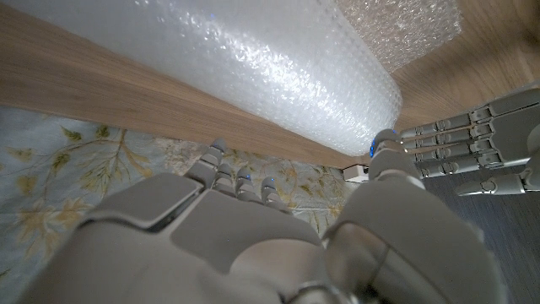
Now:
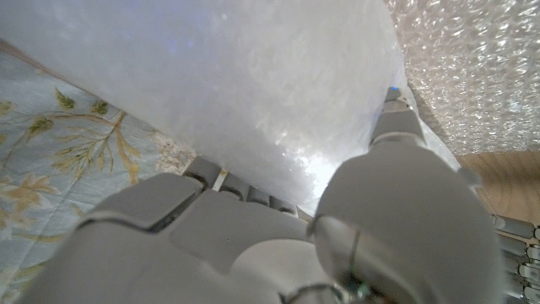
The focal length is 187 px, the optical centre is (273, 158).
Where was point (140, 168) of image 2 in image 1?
[152, 170]
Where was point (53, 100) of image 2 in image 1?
[63, 137]
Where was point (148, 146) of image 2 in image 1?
[153, 151]
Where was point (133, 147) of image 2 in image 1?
[141, 155]
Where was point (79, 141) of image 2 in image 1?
[96, 163]
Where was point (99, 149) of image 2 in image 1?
[114, 165]
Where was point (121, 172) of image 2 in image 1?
[138, 178]
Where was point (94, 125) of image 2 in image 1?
[103, 147]
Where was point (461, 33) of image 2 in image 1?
out of view
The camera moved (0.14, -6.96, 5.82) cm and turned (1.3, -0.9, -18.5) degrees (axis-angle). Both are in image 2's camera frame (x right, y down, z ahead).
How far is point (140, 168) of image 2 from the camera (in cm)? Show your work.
In image 1: (152, 170)
Lens distortion: small
Without the rotation = (152, 170) rotated by (-1.3, 0.9, 18.5) degrees = (158, 136)
Disparity in y = 136 - 168 = -32 px
Pixels from centre = 136 - 158 = -22 px
Depth = (focal length * move down - pixels from centre * move ahead) / disparity = (187 * (-6.96) - (-22) * 5.82) / (-32) = (-1301.52 - (-128.04)) / (-32) = -1173.48 / (-32) = 36.7 cm
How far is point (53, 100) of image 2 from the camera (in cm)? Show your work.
In image 1: (63, 137)
Lens distortion: small
Without the rotation = (63, 137) rotated by (-1.3, 0.9, 18.5) degrees = (87, 78)
Disparity in x = 87 - 53 = 34 px
Pixels from centre = 87 - 273 = -186 px
Depth = (focal length * move right - pixels from centre * move ahead) / disparity = (187 * 0.14 - (-186) * 5.82) / 34 = (26.18 - (-1082.52)) / 34 = 1108.7 / 34 = 32.6 cm
